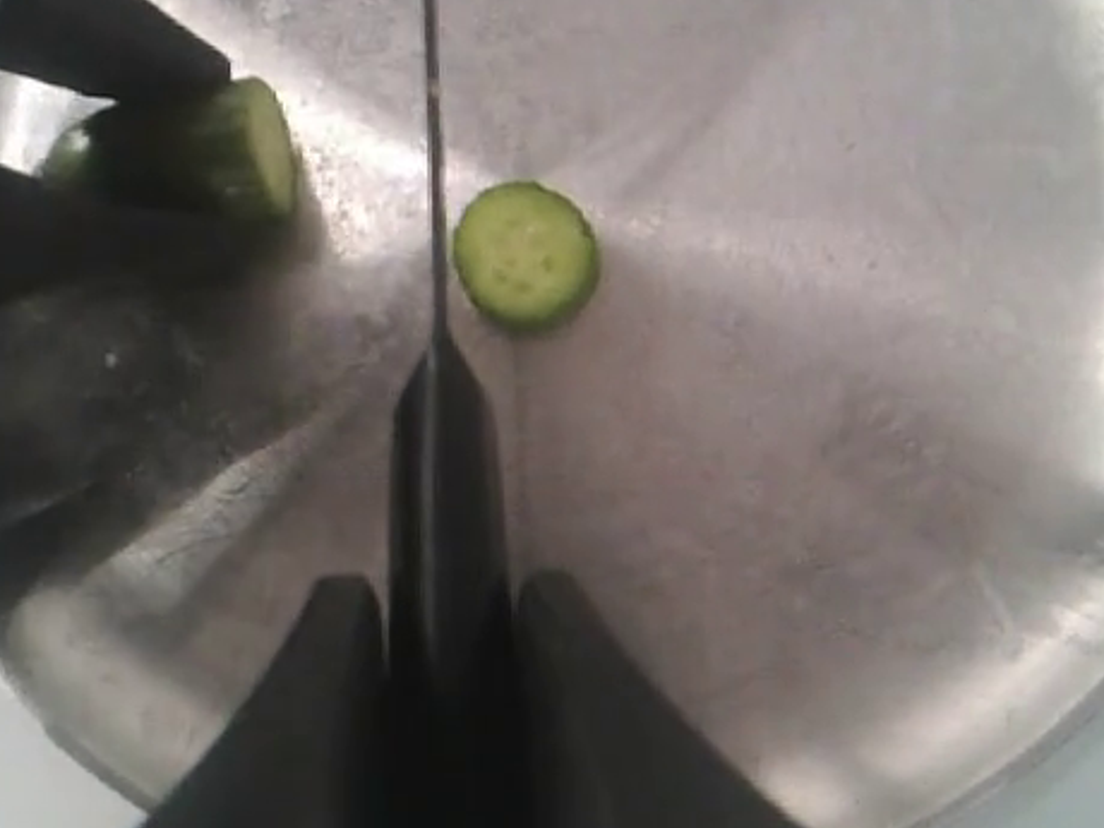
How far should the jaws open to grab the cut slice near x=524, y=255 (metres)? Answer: 0.027 m.
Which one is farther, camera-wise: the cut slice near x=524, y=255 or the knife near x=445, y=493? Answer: The cut slice.
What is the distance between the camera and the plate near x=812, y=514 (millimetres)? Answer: 229 mm.
